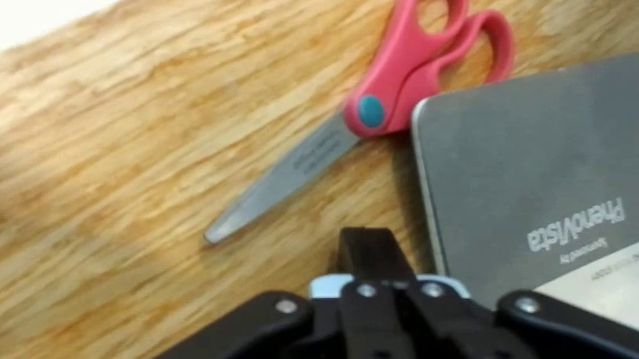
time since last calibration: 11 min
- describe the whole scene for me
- The camera looks down at a light wood-grain surface with red-handled scissors on it, blades pointing to the lower left. A flat grey object with upside-down PhenoVista lettering sits on the right, close to the scissor handles. Black gripper parts with visible screws come in from the bottom, and the image is a bit blurry.
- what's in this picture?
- A pair of scissors with pinkish-red handles lies on a wood-grain surface next to a flat grey item, with a black gripper at the bottom edge.
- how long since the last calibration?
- 11 min
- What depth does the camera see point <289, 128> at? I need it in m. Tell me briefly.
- Maybe 0.169 m.
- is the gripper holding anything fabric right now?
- No, there's no fabric in the gripper.
